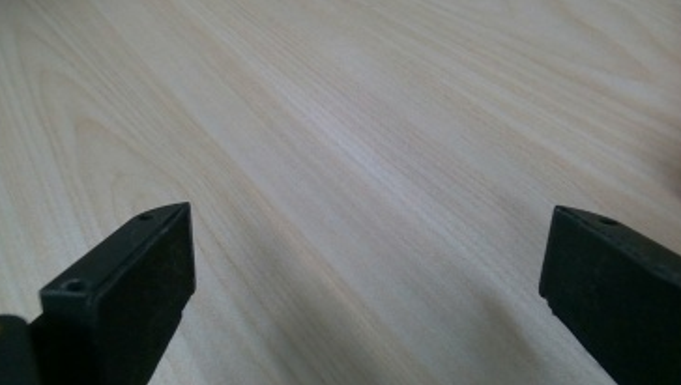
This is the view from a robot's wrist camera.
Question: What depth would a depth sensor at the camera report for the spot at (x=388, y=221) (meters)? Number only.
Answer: 0.133

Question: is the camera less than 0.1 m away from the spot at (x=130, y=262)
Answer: yep

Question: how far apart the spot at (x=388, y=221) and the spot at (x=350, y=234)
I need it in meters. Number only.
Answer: 0.013

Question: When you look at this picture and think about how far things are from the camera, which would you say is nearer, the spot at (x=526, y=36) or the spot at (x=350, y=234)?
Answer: spot at (x=350, y=234)

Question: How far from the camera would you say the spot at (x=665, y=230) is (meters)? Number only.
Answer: 0.124

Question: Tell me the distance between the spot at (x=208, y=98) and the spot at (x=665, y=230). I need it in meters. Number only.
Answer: 0.164

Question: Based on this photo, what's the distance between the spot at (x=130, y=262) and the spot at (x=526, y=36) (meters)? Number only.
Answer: 0.166

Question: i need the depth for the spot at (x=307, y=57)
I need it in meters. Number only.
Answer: 0.171

